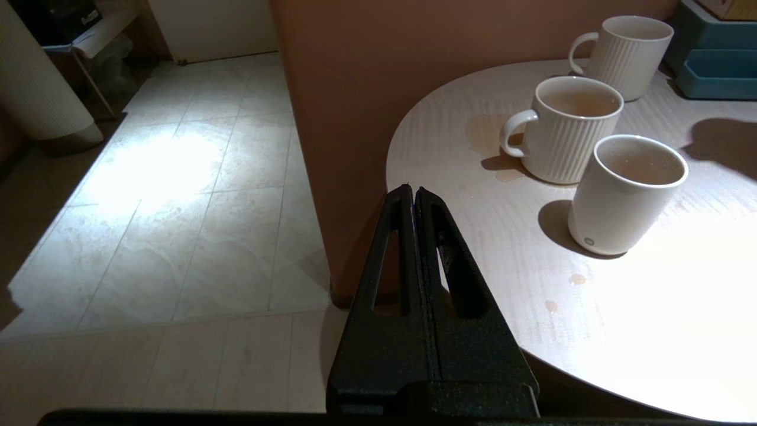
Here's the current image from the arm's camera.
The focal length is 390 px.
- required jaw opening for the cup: 7cm.
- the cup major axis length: 12cm.
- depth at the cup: 32cm.
